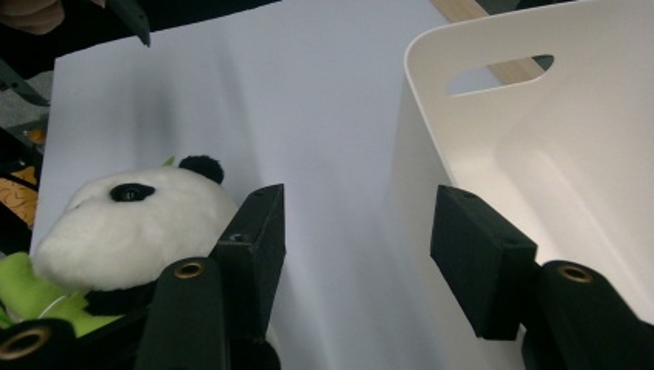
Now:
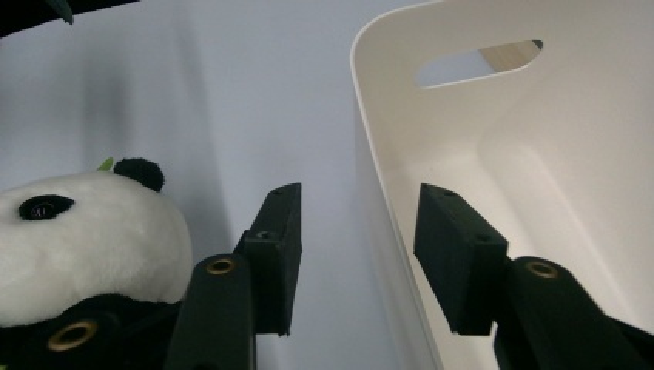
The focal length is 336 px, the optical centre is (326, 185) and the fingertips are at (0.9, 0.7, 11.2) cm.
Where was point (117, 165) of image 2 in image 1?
[183, 161]
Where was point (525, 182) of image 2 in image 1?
[541, 184]
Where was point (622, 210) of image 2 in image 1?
[634, 209]
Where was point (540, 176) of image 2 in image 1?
[554, 179]
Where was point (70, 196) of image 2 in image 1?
[150, 184]
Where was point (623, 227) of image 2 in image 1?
[637, 225]
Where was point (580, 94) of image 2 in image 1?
[586, 101]
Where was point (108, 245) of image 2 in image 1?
[189, 224]
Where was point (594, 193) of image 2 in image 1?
[607, 194]
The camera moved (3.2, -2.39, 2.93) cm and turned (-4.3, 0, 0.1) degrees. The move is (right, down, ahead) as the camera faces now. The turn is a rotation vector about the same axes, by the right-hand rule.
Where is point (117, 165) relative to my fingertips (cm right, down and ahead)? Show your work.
In image 1: (183, 161)
Lens distortion: small
With the camera's turn undone = (183, 161) rotated by (4.3, 0, -0.1) degrees = (182, 136)
Parallax in x = 182 − 117 = 65 px
Pixels from centre = 182 − 326 = -144 px
Depth = (focal length × move right − pixels from centre × move ahead) ÷ parallax = (336 × 3.2 − (-144) × 2.93) ÷ 65 = (1075.2 − (-421.92)) ÷ 65 = 1497.12 ÷ 65 = 23.0 cm
Right of the camera ≈ -14.4 cm
Down from the camera ≈ -1.3 cm
Offset = (right, down, depth) − fingertips = (-14.4, -1.3, 23.0) − (0.9, 0.7, 11.2) = (-15.3, -2.0, 11.8) cm
Between the fingers? no
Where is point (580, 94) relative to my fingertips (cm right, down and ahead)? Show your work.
In image 1: (586, 101)
Lens distortion: small
With the camera's turn undone = (586, 101) rotated by (4.3, 0, -0.1) degrees = (592, 73)
Parallax in y = 73 − 94 = -21 px
Pixels from centre = 73 − 185 = -112 px
Depth = (focal length × move down − pixels from centre × move ahead) ÷ parallax = (336 × (-2.39) − (-112) × 2.93) ÷ (-21) = (-803.04 − (-328.16)) ÷ (-21) = -474.88 ÷ (-21) = 22.6 cm
Right of the camera ≈ 17.3 cm
Down from the camera ≈ -6.1 cm
Offset = (right, down, depth) − fingertips = (17.3, -6.1, 22.6) − (0.9, 0.7, 11.2) = (16.4, -6.8, 11.4) cm
Between the fingers? no
